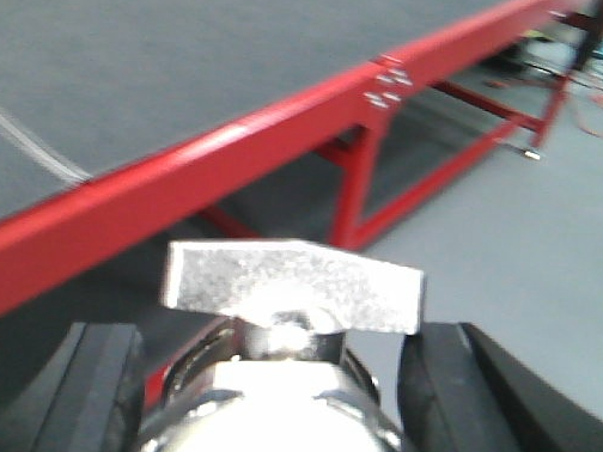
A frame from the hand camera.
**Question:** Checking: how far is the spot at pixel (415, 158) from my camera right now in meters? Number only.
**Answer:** 2.28

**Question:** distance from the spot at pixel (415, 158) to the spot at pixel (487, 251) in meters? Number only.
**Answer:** 0.52

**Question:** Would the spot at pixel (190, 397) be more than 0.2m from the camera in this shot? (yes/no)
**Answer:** no

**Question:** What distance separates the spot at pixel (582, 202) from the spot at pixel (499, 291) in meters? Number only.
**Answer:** 0.64

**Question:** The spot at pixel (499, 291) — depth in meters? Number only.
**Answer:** 1.78

